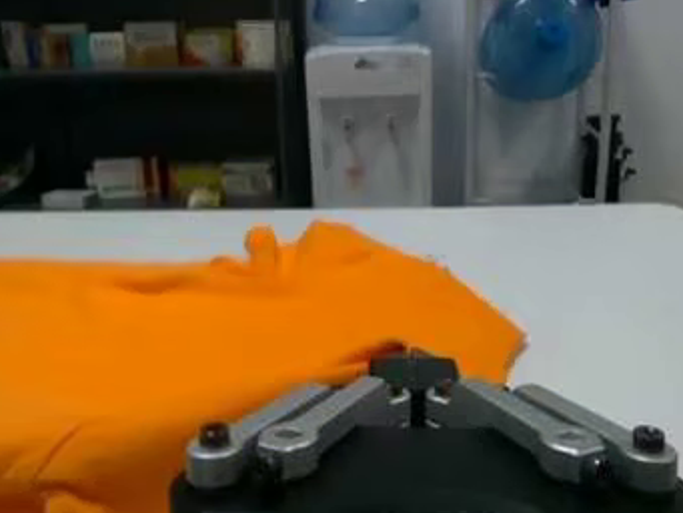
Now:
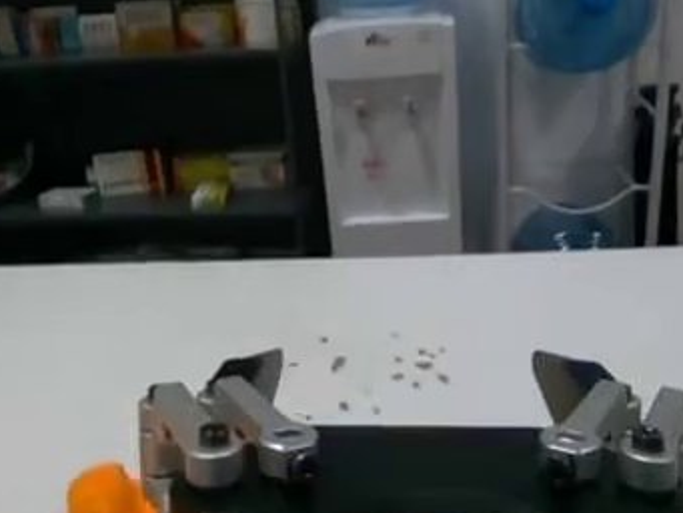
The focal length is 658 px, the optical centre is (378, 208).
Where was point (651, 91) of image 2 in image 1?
[597, 120]
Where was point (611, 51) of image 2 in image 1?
[563, 82]
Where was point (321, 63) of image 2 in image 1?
[314, 82]
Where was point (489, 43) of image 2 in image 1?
[458, 73]
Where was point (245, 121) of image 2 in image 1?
[237, 134]
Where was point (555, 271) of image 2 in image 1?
[517, 217]
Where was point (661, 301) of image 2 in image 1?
[590, 233]
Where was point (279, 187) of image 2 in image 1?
[267, 194]
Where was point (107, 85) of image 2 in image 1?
[110, 97]
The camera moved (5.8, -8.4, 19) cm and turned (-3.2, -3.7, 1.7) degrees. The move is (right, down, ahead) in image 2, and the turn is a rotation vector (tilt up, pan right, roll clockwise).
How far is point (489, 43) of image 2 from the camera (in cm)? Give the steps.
Match in image 1: (458, 73)
Lens distortion: small
With the camera's turn undone = (458, 73) rotated by (3.2, 3.7, -1.7) degrees = (498, 30)
Parallax in y = 30 - 43 = -13 px
Pixels from centre = 30 - 208 = -178 px
Depth = (focal length * move down - pixels from centre * move ahead) / parallax = (658 * (-8.4) - (-178) * 19) / (-13) = (-5527.2 - (-3382)) / (-13) = -2145.2 / (-13) = 165.0 cm
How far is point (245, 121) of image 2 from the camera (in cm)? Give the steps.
Match in image 1: (237, 134)
Lens distortion: small
With the camera's turn undone = (237, 134) rotated by (3.2, 3.7, -1.7) degrees = (277, 101)
Parallax in x = 277 - 245 = 32 px
Pixels from centre = 277 - 378 = -101 px
Depth = (focal length * move right - pixels from centre * move ahead) / parallax = (658 * 5.8 - (-101) * 19) / 32 = (3816.4 - (-1919)) / 32 = 5735.4 / 32 = 179.2 cm
